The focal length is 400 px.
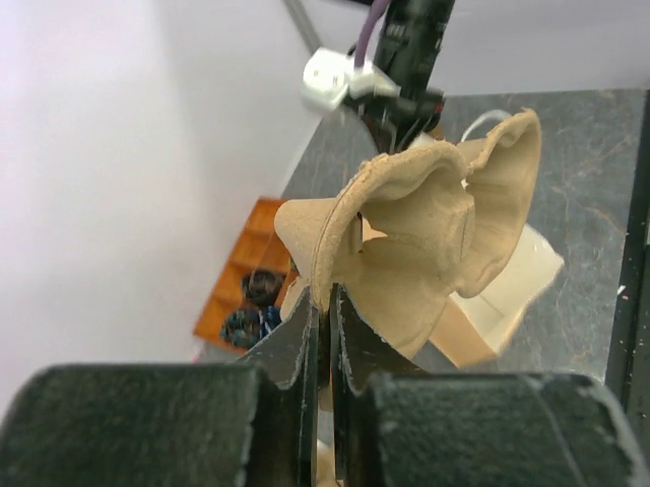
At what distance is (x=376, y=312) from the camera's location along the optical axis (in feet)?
0.63

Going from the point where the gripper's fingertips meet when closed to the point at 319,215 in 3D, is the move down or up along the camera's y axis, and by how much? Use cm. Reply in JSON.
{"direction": "up", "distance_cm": 2.9}

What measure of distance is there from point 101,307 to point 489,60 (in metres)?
0.91

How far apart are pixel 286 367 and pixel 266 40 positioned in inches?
37.34

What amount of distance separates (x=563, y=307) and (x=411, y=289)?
1.693 feet

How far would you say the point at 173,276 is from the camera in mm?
784

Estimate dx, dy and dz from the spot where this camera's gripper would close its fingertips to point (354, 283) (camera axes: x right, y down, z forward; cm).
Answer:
(1.3, 0.0, 4.3)

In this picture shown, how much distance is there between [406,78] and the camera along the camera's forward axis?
35.1 centimetres

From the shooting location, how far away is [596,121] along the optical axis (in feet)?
2.41

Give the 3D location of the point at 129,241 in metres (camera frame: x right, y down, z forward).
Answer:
(-0.356, -0.005, 0.700)

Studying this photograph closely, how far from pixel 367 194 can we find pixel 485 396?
0.327ft

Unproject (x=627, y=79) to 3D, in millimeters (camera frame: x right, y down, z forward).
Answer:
(581, -325, 773)

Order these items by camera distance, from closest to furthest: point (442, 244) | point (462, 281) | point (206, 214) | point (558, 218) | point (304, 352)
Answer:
point (304, 352)
point (442, 244)
point (462, 281)
point (558, 218)
point (206, 214)

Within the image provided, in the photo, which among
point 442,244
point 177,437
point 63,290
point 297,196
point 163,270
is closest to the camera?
point 177,437

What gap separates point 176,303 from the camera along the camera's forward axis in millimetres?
798

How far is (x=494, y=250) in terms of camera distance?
23.6 cm

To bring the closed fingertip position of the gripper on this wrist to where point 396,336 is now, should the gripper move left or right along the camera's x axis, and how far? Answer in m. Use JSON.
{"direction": "right", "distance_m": 0.033}

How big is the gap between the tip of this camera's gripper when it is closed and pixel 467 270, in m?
0.11

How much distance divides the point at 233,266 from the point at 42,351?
0.38m

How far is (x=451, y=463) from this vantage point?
2.9 centimetres

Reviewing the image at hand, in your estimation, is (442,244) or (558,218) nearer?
(442,244)

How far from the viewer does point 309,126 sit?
105.2cm

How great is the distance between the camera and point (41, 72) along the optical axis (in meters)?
0.56

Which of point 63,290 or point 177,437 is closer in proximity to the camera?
point 177,437

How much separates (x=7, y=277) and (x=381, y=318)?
607mm

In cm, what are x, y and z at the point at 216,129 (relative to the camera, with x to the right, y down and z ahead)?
(-23.4, -23.8, 81.6)
